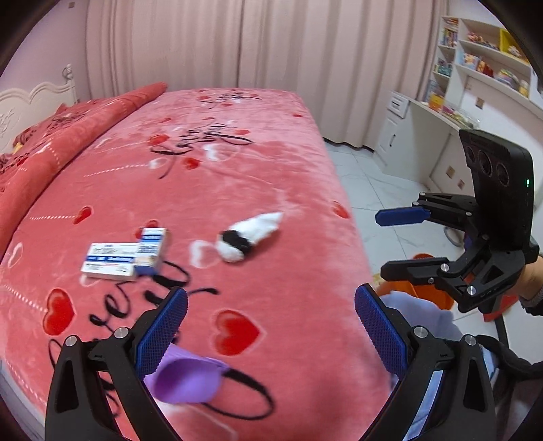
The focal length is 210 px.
- the crumpled white-and-black wad how wide
Answer in cm.
- 3.9 centimetres
- Length of the crumpled white-and-black wad? Answer in cm.
- 9.1 centimetres
- the depth at the crumpled white-and-black wad? Answer in cm.
- 27.5 centimetres
